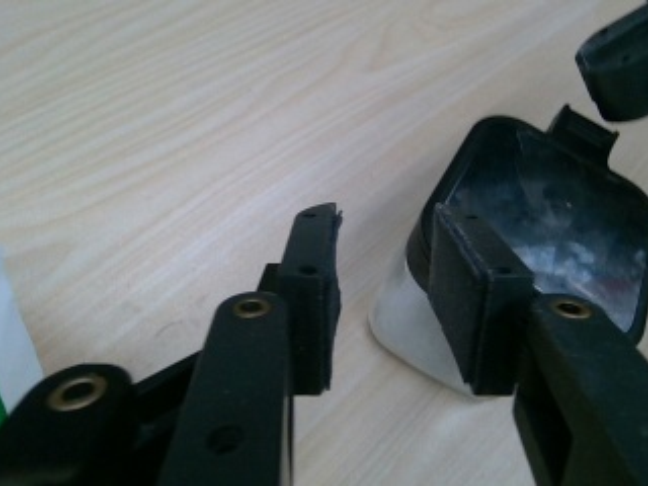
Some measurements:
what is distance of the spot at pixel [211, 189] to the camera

The camera is 22.9 cm from the spot at pixel [211, 189].

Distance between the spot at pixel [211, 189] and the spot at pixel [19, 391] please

Around 14.3 cm, point to point.

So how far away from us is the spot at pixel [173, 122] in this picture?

Approximately 24.6 cm.

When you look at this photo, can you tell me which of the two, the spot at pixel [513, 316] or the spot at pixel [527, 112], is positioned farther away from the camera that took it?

The spot at pixel [527, 112] is farther.

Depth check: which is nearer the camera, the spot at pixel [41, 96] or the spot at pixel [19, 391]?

The closer one is the spot at pixel [19, 391].

